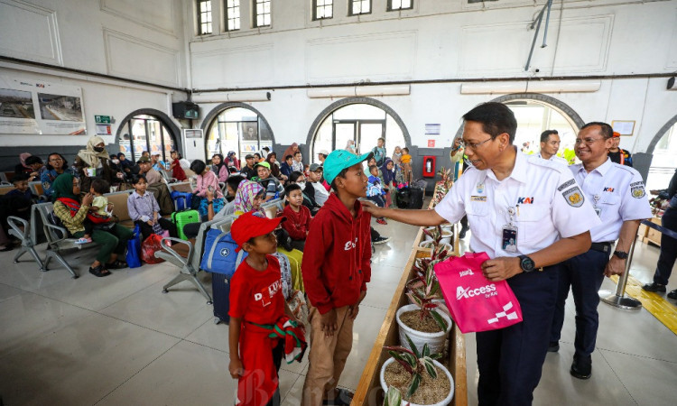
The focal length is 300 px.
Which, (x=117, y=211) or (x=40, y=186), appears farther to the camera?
(x=40, y=186)

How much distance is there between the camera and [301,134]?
11164 millimetres

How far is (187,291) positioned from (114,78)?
961cm

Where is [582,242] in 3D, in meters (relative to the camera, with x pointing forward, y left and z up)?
(1.18, -0.97, -0.16)

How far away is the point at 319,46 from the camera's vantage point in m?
10.4

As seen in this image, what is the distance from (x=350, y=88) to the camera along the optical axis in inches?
400

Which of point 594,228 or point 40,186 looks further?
point 40,186

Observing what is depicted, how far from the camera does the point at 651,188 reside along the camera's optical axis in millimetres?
11078

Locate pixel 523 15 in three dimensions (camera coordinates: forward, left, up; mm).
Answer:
(8438, -5232, 5309)

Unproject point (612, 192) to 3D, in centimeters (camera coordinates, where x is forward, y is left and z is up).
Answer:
(214, -197, 7)

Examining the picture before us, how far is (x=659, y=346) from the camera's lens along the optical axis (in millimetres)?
2674

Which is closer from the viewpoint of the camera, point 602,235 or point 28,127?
point 602,235

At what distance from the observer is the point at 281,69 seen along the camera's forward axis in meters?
11.0

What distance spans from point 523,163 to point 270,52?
1166 cm

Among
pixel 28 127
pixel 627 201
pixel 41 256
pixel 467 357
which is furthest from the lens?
pixel 28 127

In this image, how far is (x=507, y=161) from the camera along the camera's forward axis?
4.19 feet

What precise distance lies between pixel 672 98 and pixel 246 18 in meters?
13.3

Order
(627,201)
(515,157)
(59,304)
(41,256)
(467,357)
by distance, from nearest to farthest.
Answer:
(515,157), (627,201), (467,357), (59,304), (41,256)

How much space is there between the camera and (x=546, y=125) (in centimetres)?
1518

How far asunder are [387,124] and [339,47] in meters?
3.28

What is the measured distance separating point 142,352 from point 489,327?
9.05ft

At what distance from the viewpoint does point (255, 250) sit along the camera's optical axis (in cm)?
163

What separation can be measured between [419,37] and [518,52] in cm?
290
